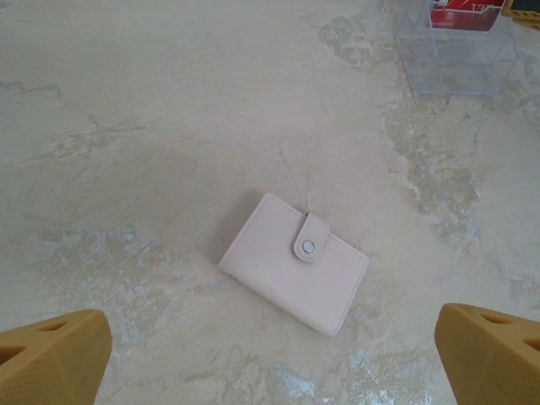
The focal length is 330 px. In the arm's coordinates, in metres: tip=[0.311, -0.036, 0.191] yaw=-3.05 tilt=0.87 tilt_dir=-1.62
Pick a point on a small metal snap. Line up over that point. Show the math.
Small metal snap: at (308, 246)
Going straight down, the gripper lands at: (231, 333)
Gap right in the image ≈ 0.056 m
Gap up in the image ≈ 0.064 m
Image right, in the arm's axes = (cos(yaw), sin(yaw)) = (cos(-3.05), sin(-3.05)) = (-0.996, -0.091)
Image up, in the arm's axes = (-sin(yaw), cos(yaw)) = (0.091, -0.996)
Move = gap right × image right + gap up × image up = 0.056 × (-0.996, -0.091) + 0.064 × (0.091, -0.996) = (-0.050, -0.069) m
Target = tip + move = (0.311, -0.036) + (-0.050, -0.069) = (0.261, -0.105) m
Length of the move = √((-0.050)² + (-0.069)²) = 0.085 m
Lined up before moving (within 0.02 m)? 0.085 ≥ 0.02, so no
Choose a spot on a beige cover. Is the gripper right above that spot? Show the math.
Beige cover: at (314, 284)
Going straight down, the gripper lands at: (231, 333)
Gap right in the image ≈ 0.062 m
Gap up in the image ≈ 0.036 m
Image right, in the arm's axes = (cos(yaw), sin(yaw)) = (cos(-3.05), sin(-3.05)) = (-0.996, -0.091)
Image up, in the arm's axes = (-sin(yaw), cos(yaw)) = (0.091, -0.996)
Move = gap right × image right + gap up × image up = 0.062 × (-0.996, -0.091) + 0.036 × (0.091, -0.996) = (-0.058, -0.041) m
Target = tip + move = (0.311, -0.036) + (-0.058, -0.041) = (0.253, -0.077) m
Length of the move = √((-0.058)² + (-0.041)²) = 0.071 m
Lined up (within 0.02 m)? 0.071 ≥ 0.02, so no
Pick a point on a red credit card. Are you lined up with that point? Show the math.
Red credit card: at (452, 14)
Going straight down, the gripper lands at: (231, 333)
Gap right in the image ≈ 0.228 m
Gap up in the image ≈ 0.333 m
Image right, in the arm's axes = (cos(yaw), sin(yaw)) = (cos(-3.05), sin(-3.05)) = (-0.996, -0.091)
Image up, in the arm's axes = (-sin(yaw), cos(yaw)) = (0.091, -0.996)
Move = gap right × image right + gap up × image up = 0.228 × (-0.996, -0.091) + 0.333 × (0.091, -0.996) = (-0.197, -0.352) m
Target = tip + move = (0.311, -0.036) + (-0.197, -0.352) = (0.114, -0.388) m
Length of the move = √((-0.197)² + (-0.352)²) = 0.403 m
Lined up (within 0.02 m)? 0.403 ≥ 0.02, so no
